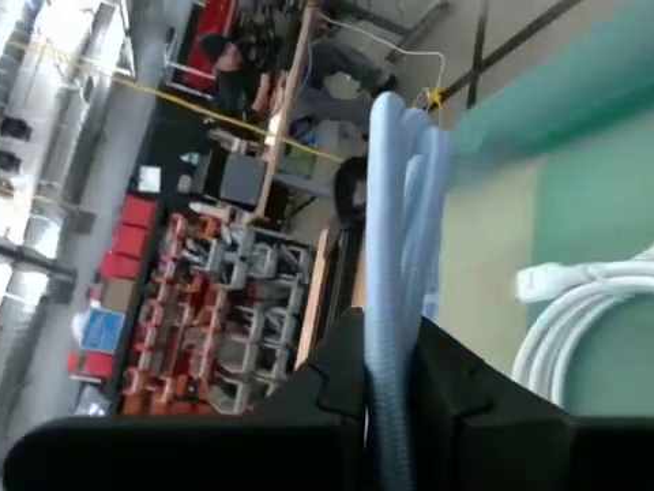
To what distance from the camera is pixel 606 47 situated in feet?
0.647

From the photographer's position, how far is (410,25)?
103.17 inches

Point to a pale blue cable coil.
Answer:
(397,232)

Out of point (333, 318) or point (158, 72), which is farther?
point (158, 72)

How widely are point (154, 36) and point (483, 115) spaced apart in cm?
497.3

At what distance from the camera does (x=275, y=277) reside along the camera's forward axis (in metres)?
2.135

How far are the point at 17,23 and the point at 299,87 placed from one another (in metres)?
2.674

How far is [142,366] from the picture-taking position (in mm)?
1921

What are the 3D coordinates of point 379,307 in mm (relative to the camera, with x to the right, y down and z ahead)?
(10, 11, 80)

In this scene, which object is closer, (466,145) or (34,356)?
(466,145)

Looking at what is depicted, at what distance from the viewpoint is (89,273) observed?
4.136 m

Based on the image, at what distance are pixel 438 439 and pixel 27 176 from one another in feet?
14.701

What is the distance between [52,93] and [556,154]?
4.597 metres

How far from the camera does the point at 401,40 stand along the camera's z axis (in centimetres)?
274.3

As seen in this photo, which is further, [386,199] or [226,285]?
[226,285]

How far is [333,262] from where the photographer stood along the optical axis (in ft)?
1.984

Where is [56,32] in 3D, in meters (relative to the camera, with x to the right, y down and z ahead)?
(-2.393, -1.887, 3.880)

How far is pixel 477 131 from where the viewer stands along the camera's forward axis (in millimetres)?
270
